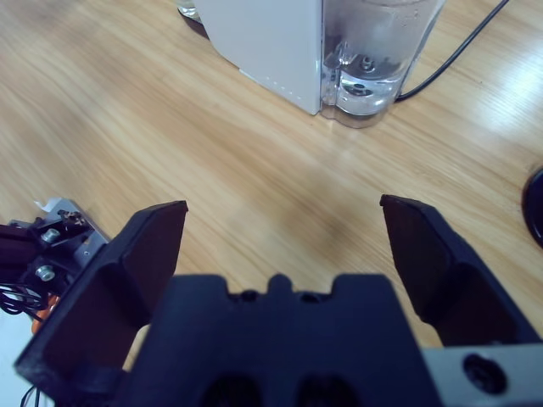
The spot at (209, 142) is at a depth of 315 mm.
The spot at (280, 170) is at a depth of 294 mm.
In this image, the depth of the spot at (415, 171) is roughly 272 mm.
